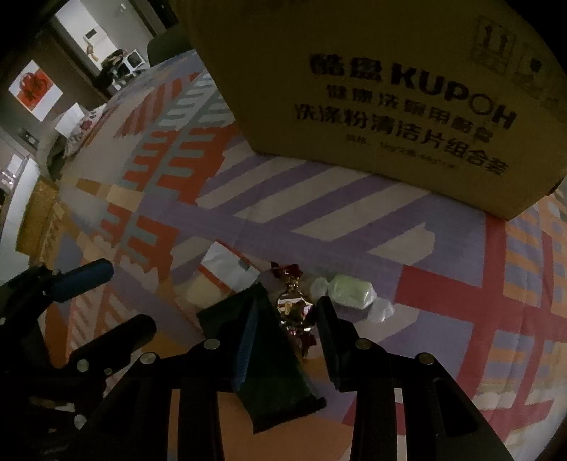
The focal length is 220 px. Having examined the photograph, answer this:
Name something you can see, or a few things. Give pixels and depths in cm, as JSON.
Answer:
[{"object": "cardboard box", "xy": [383, 89], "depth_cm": 7.6}, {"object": "pale green wrapped sweet", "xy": [351, 292], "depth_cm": 12.1}, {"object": "dark green packet", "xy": [269, 358], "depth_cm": 12.0}]

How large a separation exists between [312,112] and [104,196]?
1.059 ft

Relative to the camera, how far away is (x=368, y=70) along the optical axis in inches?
2.73

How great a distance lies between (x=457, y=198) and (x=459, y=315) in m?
0.084

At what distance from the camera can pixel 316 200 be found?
155 millimetres

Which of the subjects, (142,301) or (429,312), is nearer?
(429,312)

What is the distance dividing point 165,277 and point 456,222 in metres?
0.237

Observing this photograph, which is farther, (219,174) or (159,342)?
(219,174)

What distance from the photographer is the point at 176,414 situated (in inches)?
4.94

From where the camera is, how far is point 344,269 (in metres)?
0.136

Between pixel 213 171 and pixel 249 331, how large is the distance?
0.152 m

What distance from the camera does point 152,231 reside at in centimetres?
18.7

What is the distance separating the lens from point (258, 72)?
9.0 centimetres

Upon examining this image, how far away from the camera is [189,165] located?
0.665 ft

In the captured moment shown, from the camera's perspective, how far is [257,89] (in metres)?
0.104

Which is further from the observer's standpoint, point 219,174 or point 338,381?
point 219,174

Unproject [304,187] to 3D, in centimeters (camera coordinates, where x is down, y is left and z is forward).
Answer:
(-4.3, -1.3, 16.1)

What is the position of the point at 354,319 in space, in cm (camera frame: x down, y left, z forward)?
(4.6, -4.2, 12.4)
